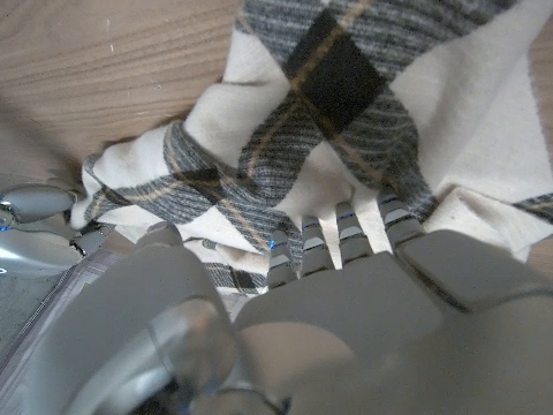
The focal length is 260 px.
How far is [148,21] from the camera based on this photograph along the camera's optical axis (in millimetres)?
150

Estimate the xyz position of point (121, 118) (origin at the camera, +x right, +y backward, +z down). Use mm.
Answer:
(-138, -235, -73)

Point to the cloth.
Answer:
[358,127]

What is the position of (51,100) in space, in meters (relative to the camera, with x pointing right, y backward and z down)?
(-0.217, -0.257, -0.094)

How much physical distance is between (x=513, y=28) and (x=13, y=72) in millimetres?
361

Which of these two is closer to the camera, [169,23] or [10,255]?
[169,23]

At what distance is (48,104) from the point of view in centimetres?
26.3

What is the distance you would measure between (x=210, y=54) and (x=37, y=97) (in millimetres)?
228

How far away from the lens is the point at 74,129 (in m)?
0.28

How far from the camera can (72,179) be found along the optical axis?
408 millimetres

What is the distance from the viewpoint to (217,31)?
0.14 metres

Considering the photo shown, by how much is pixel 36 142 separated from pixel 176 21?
13.34 inches

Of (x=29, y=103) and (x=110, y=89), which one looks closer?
(x=110, y=89)

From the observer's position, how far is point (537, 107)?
9.5cm

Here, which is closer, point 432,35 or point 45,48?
point 432,35

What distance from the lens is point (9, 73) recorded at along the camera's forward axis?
0.814 ft

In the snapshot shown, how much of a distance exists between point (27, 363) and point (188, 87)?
927 millimetres

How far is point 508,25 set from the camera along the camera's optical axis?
0.267 feet
